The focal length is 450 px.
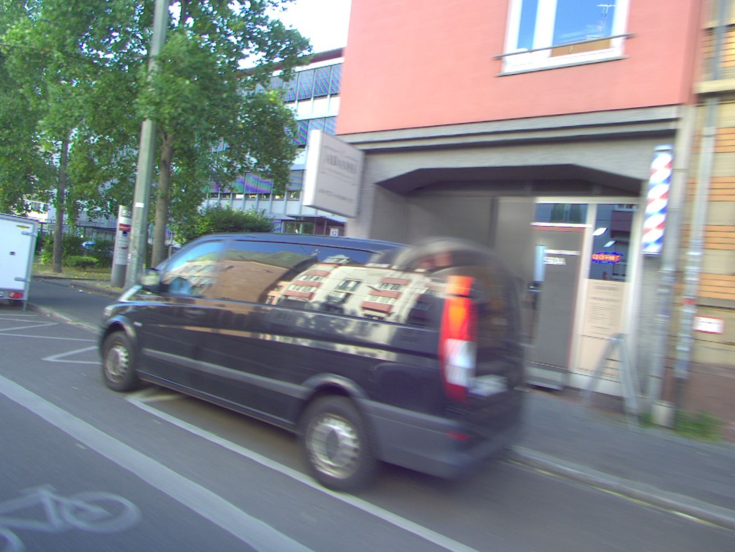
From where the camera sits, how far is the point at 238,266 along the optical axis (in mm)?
4339

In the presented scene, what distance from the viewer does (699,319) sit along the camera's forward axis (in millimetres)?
5759

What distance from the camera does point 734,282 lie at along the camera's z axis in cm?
559

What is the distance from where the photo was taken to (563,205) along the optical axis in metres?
7.91

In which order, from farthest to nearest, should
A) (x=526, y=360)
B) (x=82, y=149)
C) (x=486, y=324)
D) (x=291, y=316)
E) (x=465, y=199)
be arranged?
(x=82, y=149), (x=465, y=199), (x=526, y=360), (x=291, y=316), (x=486, y=324)

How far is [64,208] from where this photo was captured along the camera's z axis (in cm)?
2191

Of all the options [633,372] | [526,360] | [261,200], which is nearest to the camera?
[526,360]

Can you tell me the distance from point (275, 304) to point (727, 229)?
5782 mm

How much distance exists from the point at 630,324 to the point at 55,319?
1149 centimetres

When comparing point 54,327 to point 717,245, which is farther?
point 54,327

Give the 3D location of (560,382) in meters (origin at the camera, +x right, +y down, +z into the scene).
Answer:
(3.08, 1.64, 7.09)

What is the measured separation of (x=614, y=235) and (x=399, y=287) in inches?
559

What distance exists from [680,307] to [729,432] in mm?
1561

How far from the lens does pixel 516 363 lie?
3.67m

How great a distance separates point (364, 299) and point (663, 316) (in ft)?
15.4

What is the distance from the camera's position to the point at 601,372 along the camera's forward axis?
633 centimetres

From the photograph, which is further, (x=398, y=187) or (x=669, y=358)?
(x=398, y=187)

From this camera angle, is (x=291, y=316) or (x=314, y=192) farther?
(x=314, y=192)

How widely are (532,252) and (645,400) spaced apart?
294 centimetres

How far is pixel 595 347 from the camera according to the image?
24.1ft

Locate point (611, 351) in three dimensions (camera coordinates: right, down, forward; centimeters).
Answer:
(341, 101, 618)

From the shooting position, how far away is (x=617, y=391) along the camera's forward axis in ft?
23.3

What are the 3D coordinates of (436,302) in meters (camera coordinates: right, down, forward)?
(0.47, 0.17, 3.02)
